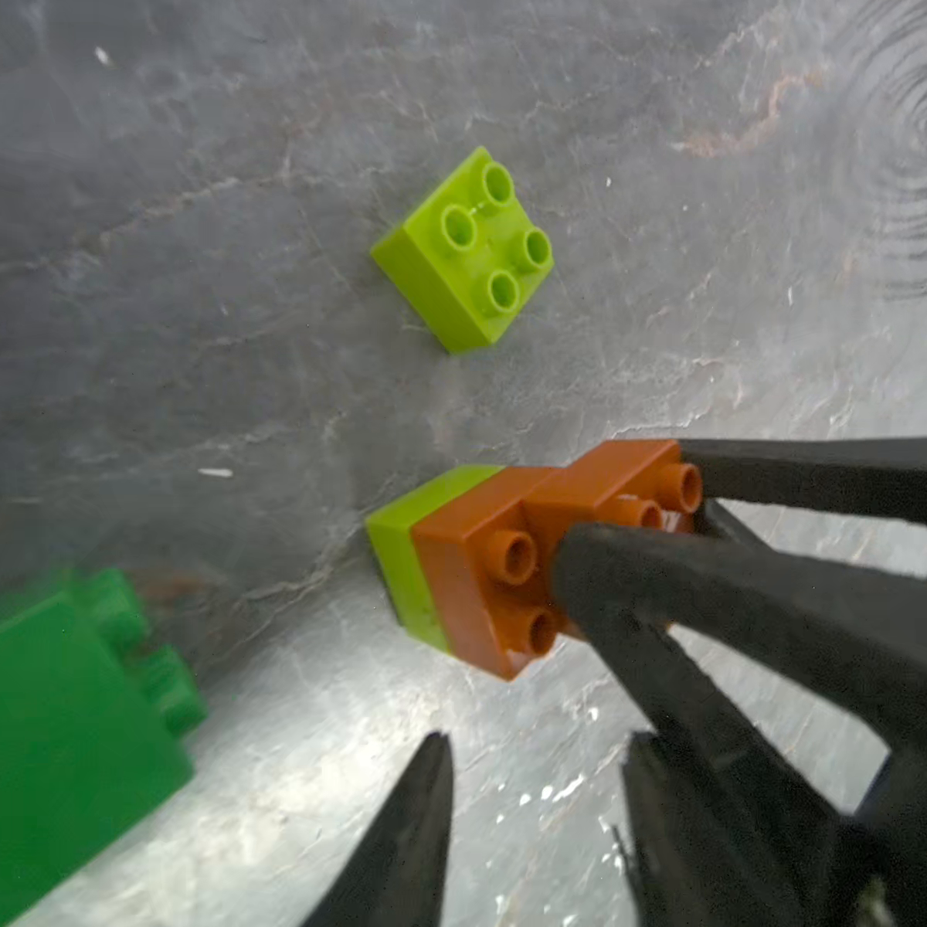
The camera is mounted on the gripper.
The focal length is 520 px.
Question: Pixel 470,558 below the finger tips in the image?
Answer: no

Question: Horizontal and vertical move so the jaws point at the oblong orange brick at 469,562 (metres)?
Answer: left 0.013 m, up 0.028 m

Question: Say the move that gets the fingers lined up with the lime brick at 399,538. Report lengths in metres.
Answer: left 0.031 m, up 0.023 m

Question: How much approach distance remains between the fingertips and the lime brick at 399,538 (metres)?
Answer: around 0.033 m

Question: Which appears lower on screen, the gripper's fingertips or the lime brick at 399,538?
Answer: the gripper's fingertips

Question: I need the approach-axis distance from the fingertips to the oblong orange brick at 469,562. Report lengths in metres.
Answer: around 0.018 m

